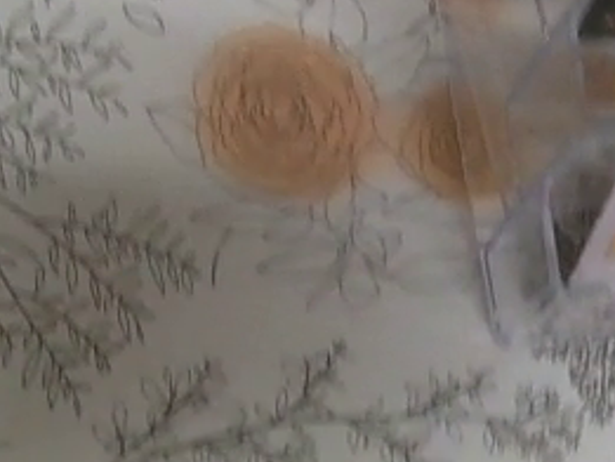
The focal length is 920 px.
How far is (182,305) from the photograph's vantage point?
18.7cm

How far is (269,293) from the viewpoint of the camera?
0.19 m

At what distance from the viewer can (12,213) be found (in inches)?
7.29

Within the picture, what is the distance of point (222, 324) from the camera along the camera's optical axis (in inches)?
7.39

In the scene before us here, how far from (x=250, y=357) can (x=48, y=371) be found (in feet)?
0.13

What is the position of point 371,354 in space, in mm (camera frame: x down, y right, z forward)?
(26, 14, 192)

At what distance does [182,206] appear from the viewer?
19.2cm

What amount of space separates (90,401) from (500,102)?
0.11m

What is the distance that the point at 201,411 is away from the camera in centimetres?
18.2

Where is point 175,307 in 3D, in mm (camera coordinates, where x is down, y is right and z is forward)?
(15, -26, 187)

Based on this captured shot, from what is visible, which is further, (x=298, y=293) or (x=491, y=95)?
(x=491, y=95)

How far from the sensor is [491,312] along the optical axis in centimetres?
20.0

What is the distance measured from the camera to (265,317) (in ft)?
0.62

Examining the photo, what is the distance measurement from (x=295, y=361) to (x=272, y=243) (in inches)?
0.99

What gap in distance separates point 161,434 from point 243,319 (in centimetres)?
2.8

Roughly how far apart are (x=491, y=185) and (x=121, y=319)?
8.7cm

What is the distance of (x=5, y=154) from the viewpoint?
18.8 centimetres

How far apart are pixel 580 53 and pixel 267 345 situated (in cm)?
8.4

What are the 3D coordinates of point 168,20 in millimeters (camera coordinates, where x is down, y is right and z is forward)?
(-46, -30, 203)
